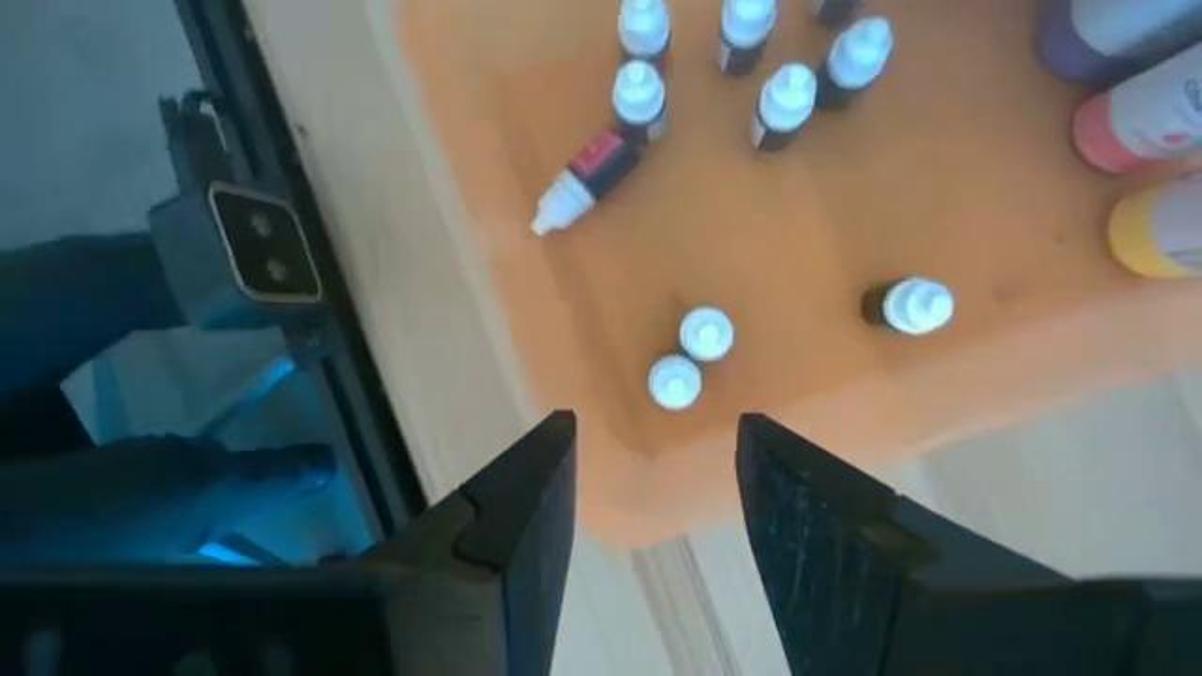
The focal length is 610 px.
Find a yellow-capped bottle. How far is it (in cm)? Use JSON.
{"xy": [1157, 215], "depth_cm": 19.5}
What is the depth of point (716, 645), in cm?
23.9
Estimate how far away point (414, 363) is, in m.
0.25
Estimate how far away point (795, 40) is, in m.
0.23
